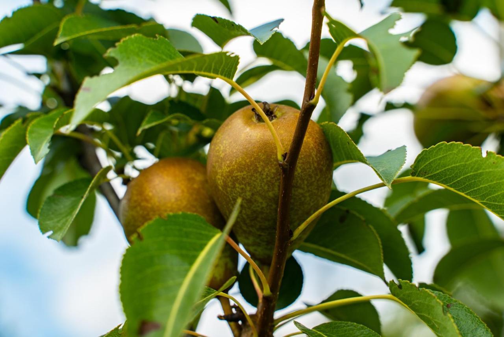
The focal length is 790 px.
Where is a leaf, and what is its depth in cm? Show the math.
Location: (147, 67)
Opposite edges: (80, 87), (236, 57)
Size in the image = √((236 - 80)² + (87 - 57)²) = 159 px
True size ≈ 7.0 cm
Distance = focal length · true size / size in the image = 790 · 7.0 / 159 = 34.8 cm
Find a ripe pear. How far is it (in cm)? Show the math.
Location: (261, 175)
Opposite edges: (264, 103), (268, 261)
Size in the image = √((268 - 264)² + (261 - 103)²) = 158 px
True size ≈ 8.1 cm
Distance = focal length · true size / size in the image = 790 · 8.1 / 158 = 40.5 cm
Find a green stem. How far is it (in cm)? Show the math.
Location: (345, 198)
Opposite edges: (290, 239), (422, 178)
Size in the image = √((422 - 290)² + (239 - 178)²) = 145 px
True size ≈ 7.3 cm
Distance = focal length · true size / size in the image = 790 · 7.3 / 145 = 39.8 cm
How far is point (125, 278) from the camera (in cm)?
32.7
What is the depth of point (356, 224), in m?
0.455
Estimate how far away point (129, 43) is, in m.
0.351
